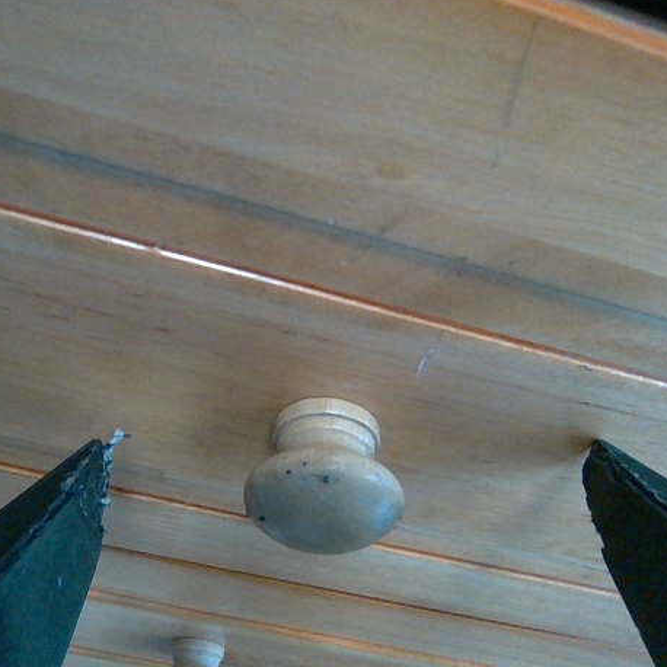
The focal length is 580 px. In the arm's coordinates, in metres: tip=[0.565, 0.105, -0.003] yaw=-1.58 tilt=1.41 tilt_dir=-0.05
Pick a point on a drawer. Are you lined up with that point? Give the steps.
Drawer: pixel (259, 303)
Going straight down, the gripper lands at: (334, 454)
Gap right in the picture ≈ -0.019 m
Gap up in the picture ≈ 0.006 m
Picture right, in the arm's axes = (cos(yaw), sin(yaw)) = (cos(-1.58), sin(-1.58)) = (-0.009, -1.000)
Picture up, in the arm's axes = (-sin(yaw), cos(yaw)) = (1.000, -0.009)
Move = gap right × picture right + gap up × picture up = -0.019 × (-0.009, -1.000) + 0.006 × (1.000, -0.009) = (0.006, 0.019) m
New position = tip + move = (0.565, 0.105) + (0.006, 0.019) = (0.571, 0.124) m
Distance to move = √(0.006² + 0.019²) = 0.01992 m
Lined up (within 0.02 m)? 0.01992 < 0.02, so yes
